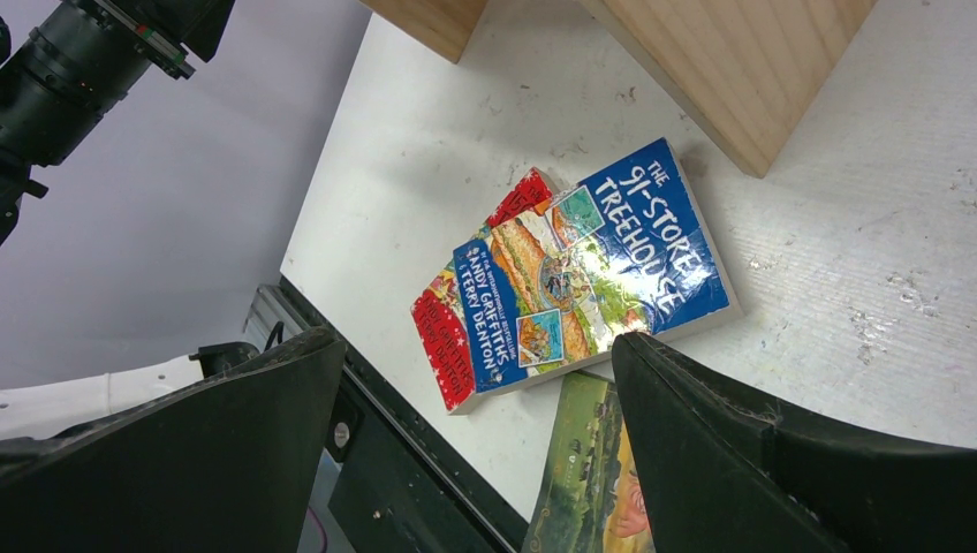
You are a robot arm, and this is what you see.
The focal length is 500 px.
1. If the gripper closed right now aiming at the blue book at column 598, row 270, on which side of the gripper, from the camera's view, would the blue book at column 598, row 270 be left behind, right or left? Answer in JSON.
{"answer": "right"}
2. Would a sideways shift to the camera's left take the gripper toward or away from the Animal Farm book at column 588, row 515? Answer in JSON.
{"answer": "away from"}
